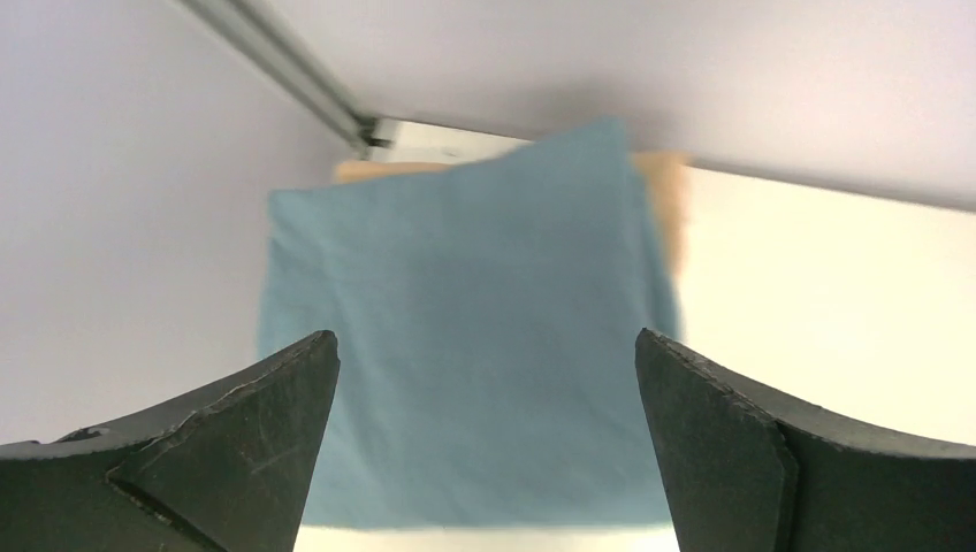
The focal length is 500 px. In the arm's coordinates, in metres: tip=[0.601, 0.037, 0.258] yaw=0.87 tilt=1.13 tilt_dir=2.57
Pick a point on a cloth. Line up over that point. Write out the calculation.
Cloth: pixel (479, 273)
Where the gripper would land: (547, 366)
Offset right in the picture ≈ -0.039 m
Offset up in the picture ≈ 0.056 m
Picture right, in the arm's axes = (cos(yaw), sin(yaw)) = (cos(0.87), sin(0.87)) = (0.645, 0.764)
Picture up, in the arm's axes = (-sin(yaw), cos(yaw)) = (-0.764, 0.645)
Move = offset right * picture right + offset up * picture up = -0.039 * (0.645, 0.764) + 0.056 * (-0.764, 0.645) = (-0.068, 0.006) m
Goal = tip + move = (0.601, 0.037) + (-0.068, 0.006) = (0.533, 0.043) m
Distance to move = sqrt((-0.068)^2 + 0.006^2) = 0.068 m
Already lined up (within 0.02 m)? 0.068 >= 0.02, so no
